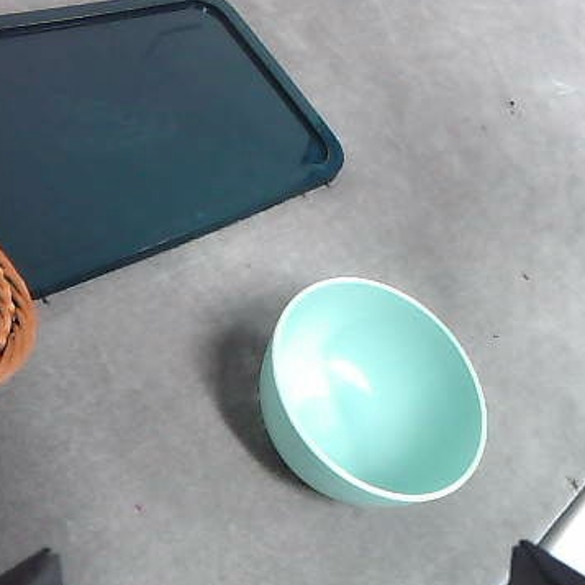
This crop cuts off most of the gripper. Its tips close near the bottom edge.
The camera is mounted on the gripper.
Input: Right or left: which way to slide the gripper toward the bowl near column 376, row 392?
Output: right
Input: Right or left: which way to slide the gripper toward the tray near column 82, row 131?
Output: left
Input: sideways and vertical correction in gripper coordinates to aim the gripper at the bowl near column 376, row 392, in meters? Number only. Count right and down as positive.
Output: (0.05, 0.08)
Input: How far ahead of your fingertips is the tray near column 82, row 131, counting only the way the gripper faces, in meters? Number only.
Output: 0.33
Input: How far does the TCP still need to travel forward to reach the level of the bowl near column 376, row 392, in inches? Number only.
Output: 11
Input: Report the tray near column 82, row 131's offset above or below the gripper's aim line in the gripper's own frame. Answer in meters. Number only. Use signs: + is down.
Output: -0.06
